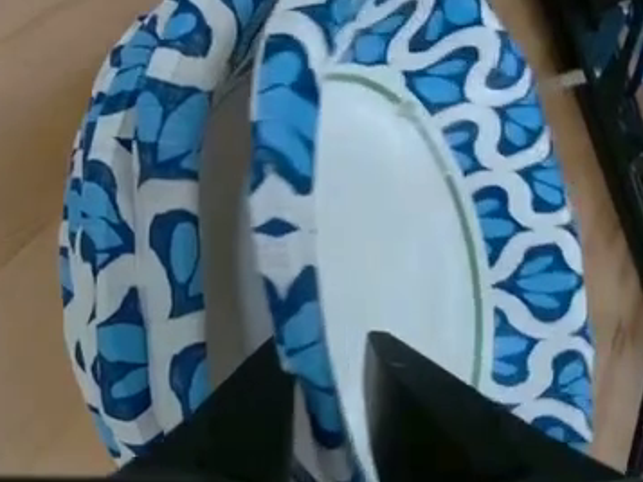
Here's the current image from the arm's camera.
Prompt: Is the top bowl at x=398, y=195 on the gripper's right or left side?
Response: right

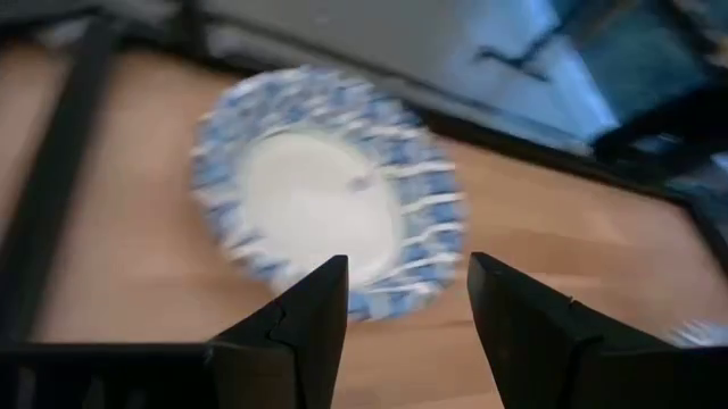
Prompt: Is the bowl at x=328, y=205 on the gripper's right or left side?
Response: left

